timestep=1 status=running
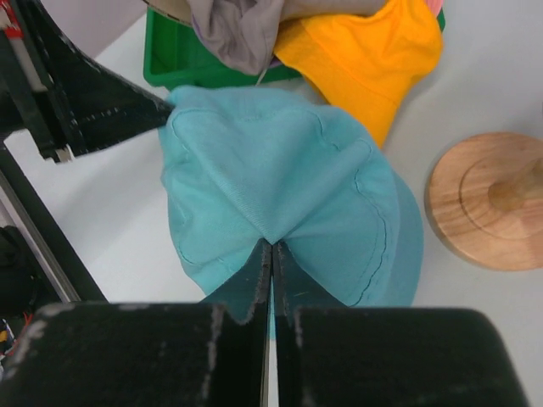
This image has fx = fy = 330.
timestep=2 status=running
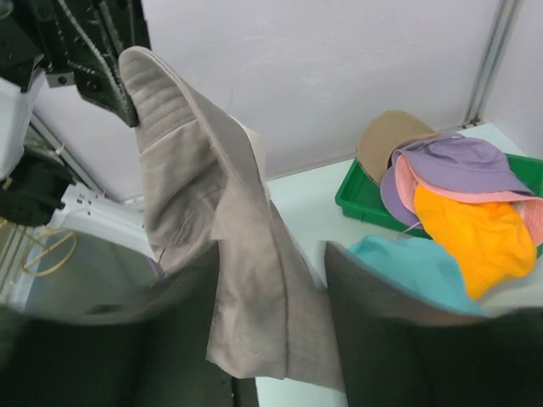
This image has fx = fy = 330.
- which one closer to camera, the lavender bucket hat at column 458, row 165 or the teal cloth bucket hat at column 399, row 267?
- the teal cloth bucket hat
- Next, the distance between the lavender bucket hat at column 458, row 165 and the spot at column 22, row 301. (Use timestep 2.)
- 101.4 centimetres
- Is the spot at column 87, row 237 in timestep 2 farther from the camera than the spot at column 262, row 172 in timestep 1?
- yes
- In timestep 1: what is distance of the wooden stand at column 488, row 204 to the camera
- 34.8 centimetres
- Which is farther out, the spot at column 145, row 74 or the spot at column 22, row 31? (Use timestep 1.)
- the spot at column 145, row 74
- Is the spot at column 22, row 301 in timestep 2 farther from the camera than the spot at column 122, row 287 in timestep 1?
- yes
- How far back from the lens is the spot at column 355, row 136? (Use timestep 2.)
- 89.2 centimetres
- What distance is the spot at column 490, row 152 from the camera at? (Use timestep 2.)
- 68.2 centimetres
